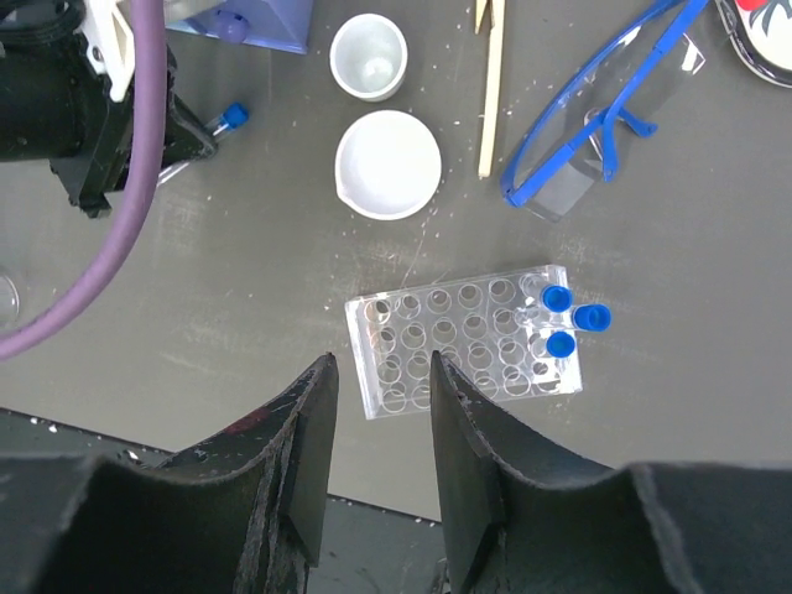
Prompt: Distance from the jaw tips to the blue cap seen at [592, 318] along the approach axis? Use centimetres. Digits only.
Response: 6.2

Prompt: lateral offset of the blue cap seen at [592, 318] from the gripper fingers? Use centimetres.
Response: 9.8 to the right

